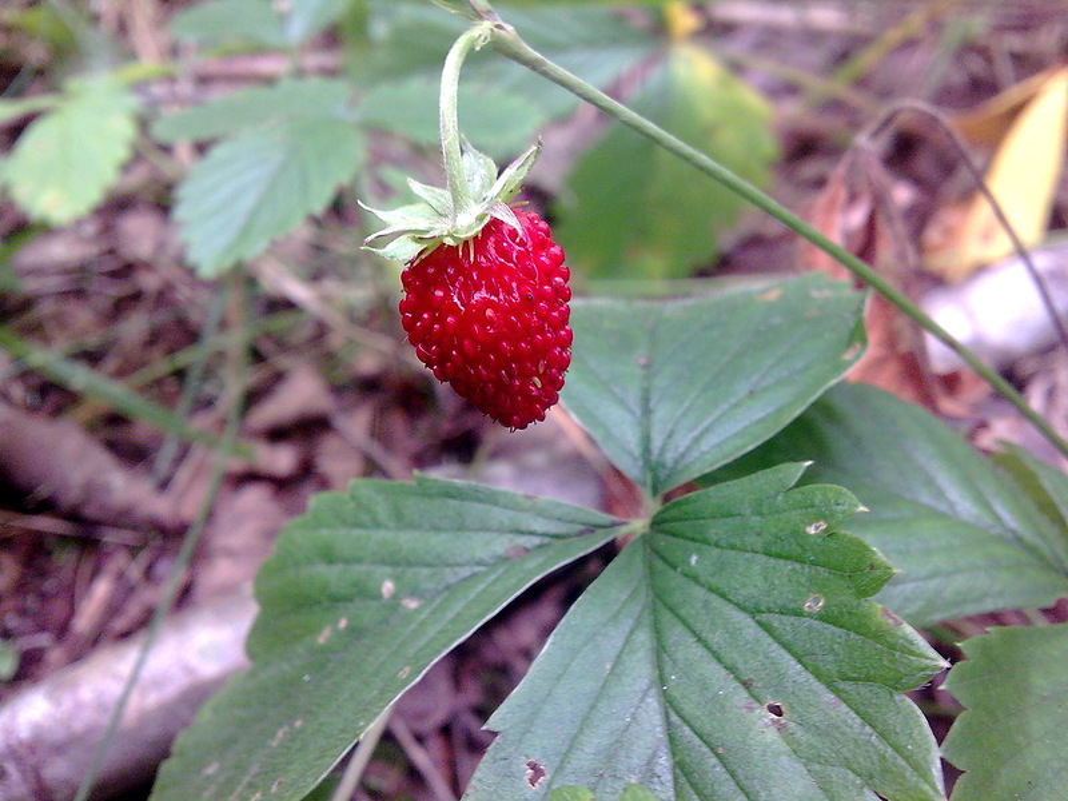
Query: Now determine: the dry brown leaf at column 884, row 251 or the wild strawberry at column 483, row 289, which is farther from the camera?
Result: the dry brown leaf
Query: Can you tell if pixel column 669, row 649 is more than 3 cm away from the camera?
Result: yes
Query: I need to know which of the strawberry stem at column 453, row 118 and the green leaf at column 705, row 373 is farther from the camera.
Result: the green leaf
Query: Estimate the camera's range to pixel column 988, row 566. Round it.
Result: ~8 cm
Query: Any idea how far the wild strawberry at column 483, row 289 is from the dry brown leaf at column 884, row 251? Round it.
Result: ~6 cm
